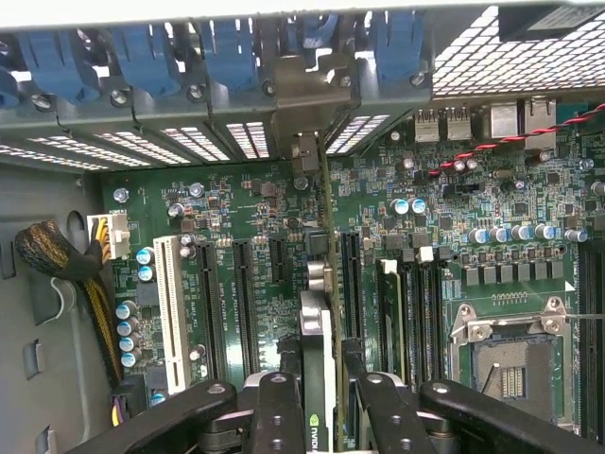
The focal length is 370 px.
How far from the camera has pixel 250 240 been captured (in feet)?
0.693

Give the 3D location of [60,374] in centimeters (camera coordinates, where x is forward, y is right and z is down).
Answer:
(16.8, -11.0, 6.5)

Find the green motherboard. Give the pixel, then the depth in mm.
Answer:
(455,235), 218 mm

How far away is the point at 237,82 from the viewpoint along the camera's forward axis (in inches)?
3.68

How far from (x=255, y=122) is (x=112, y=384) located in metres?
0.178

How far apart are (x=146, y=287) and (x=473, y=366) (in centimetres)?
19.6

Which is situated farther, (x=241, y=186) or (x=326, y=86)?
(x=241, y=186)

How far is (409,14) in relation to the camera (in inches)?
3.31

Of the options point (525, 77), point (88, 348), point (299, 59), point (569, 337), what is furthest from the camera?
point (569, 337)

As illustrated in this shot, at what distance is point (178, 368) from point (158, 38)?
171 millimetres

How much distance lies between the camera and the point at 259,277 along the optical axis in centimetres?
21.3

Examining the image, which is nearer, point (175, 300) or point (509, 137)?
point (509, 137)

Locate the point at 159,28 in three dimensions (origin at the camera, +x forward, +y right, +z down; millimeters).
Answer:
(84, -33, -46)

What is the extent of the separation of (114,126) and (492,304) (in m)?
0.216

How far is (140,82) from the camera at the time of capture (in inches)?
3.53

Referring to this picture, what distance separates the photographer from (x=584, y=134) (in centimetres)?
21.9

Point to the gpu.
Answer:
[323, 311]

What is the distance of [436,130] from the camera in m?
0.198

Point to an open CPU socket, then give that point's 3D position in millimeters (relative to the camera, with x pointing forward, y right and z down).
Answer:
(506, 365), at (223, 124, 81)

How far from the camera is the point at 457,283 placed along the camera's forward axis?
0.219m
